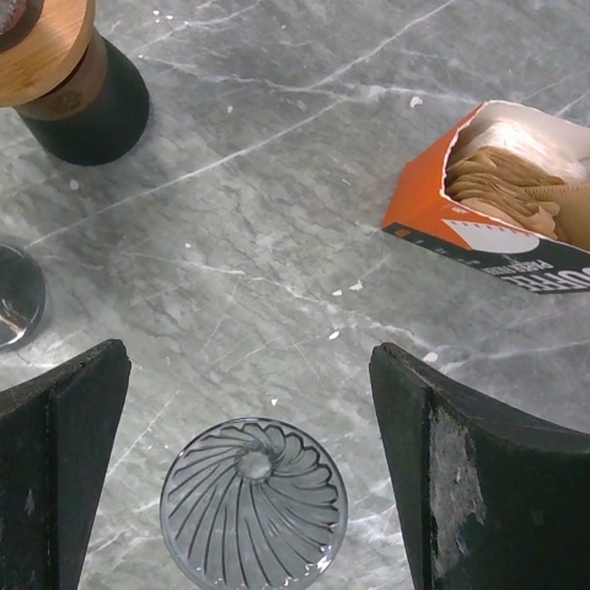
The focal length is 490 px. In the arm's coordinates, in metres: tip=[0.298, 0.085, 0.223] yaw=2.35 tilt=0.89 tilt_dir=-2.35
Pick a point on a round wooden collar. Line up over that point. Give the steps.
Round wooden collar: at (14, 76)
Spot straight below the gripper: (264, 317)
Gap right in the image: about -0.115 m
Gap up in the image: about 0.117 m
Image right, in the arm's axes = (cos(yaw), sin(yaw)) = (cos(2.35), sin(2.35)) = (-0.703, 0.711)
Image up, in the arm's axes = (-sin(yaw), cos(yaw)) = (-0.711, -0.703)
Move = gap right * image right + gap up * image up = -0.115 * (-0.703, 0.711) + 0.117 * (-0.711, -0.703) = (-0.002, -0.164) m
Target = tip + move = (0.298, 0.085) + (-0.002, -0.164) = (0.296, -0.079) m
Distance to move = sqrt((-0.002)^2 + (-0.164)^2) = 0.164 m
Lined up before moving (within 0.02 m)? 0.164 >= 0.02, so no
